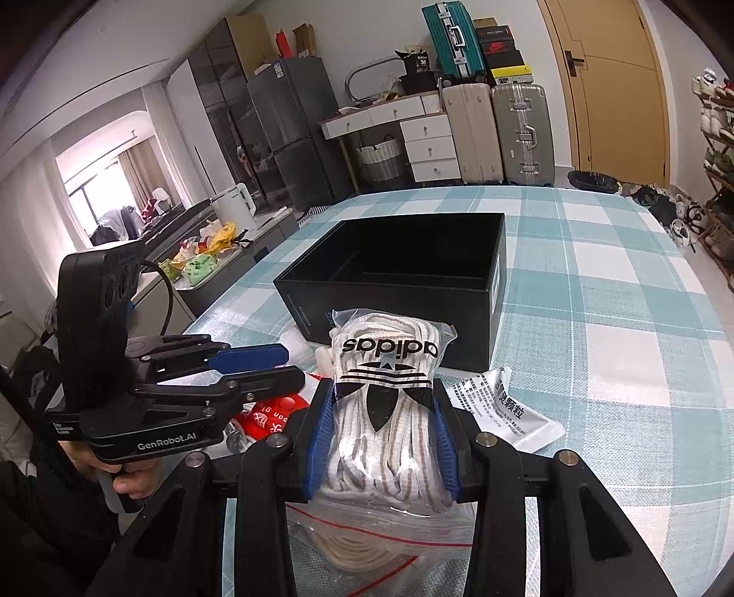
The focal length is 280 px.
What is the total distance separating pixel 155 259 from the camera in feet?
4.599

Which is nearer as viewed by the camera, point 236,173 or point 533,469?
point 533,469

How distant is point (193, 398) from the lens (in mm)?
119

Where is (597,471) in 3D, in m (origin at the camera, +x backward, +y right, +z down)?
(-0.097, 0.133, 0.097)

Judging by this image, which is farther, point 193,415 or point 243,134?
point 243,134

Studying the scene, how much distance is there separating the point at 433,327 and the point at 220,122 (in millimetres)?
3305

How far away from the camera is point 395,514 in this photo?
3.05 inches

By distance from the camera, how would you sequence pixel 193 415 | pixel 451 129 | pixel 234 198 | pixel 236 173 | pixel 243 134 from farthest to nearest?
pixel 236 173 > pixel 243 134 > pixel 451 129 > pixel 234 198 > pixel 193 415

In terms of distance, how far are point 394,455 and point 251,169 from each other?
3.217 metres

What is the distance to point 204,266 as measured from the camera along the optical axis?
854 mm

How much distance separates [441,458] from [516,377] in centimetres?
12.5

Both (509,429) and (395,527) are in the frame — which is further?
(509,429)

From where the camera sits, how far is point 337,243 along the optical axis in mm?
299

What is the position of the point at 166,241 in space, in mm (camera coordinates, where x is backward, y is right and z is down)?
(-1495, -1322, -395)

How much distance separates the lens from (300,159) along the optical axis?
7.144 feet

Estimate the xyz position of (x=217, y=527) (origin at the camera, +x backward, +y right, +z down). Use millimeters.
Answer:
(-49, -42, 61)

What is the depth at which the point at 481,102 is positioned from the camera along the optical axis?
1.306m

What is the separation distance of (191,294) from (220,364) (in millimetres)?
828

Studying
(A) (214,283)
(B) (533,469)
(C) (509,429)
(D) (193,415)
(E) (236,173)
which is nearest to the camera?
(B) (533,469)

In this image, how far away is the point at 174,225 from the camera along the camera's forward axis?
157.2 cm

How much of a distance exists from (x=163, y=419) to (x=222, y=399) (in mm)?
35

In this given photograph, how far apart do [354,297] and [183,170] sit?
12.471 feet

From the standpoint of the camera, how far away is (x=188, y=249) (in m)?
0.981
